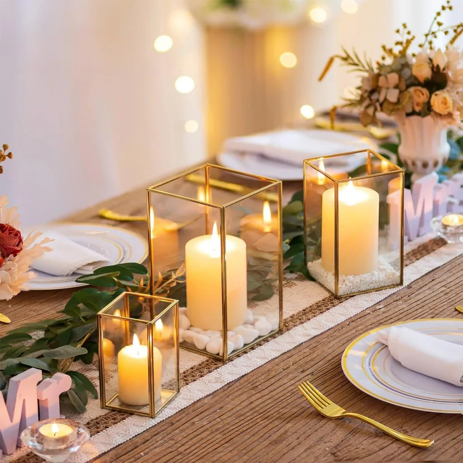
How long do you think the white pillar candle at (x=212, y=281) is?
Roughly 13 centimeters
Teleop here, how wide is the white pillar candle at (x=212, y=281) so I can set the jaws?
Roughly 7 centimeters
Need the white dinner plate at (x=288, y=151)'s length.
Roughly 29 centimeters
Estimate the distance that separates the gold-rimmed plate at (x=99, y=243) and the white pillar candle at (x=212, y=281).
Roughly 35 centimeters
Need the farther of the white pillar candle at (x=212, y=281) and the gold-rimmed plate at (x=99, y=243) from the camera.
The gold-rimmed plate
Judging from the image, how far is the white dinner plate at (x=288, y=151) from the gold fork at (x=342, y=413)?
Roughly 83 centimeters
Looking at this photo, what's the depth of the white dinner plate at (x=288, y=151)?
Roughly 199 centimeters
